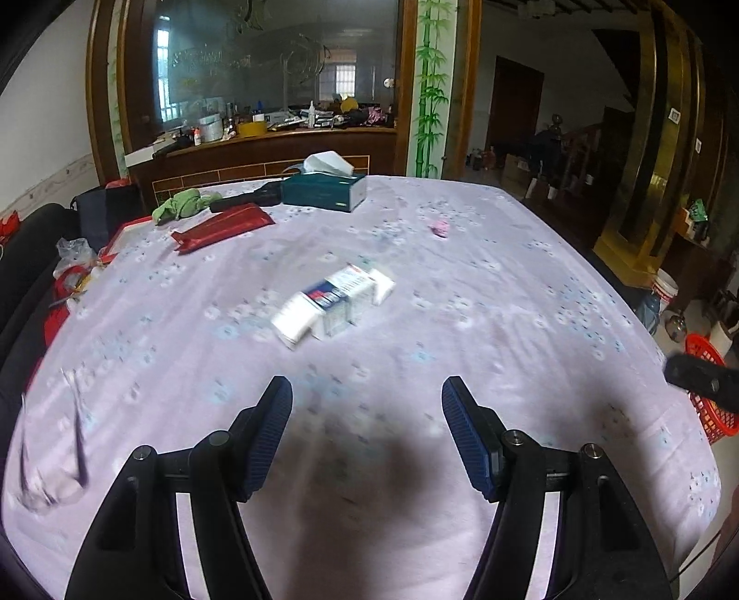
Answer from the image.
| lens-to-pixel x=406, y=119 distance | 36.1 inches. |
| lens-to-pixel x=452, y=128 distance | 39.7 inches. |
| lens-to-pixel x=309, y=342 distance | 10.4 inches. |
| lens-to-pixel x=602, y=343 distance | 10.5 inches. |
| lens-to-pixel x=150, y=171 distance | 34.4 inches. |
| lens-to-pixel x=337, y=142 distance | 36.6 inches. |
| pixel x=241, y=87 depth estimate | 33.3 inches. |
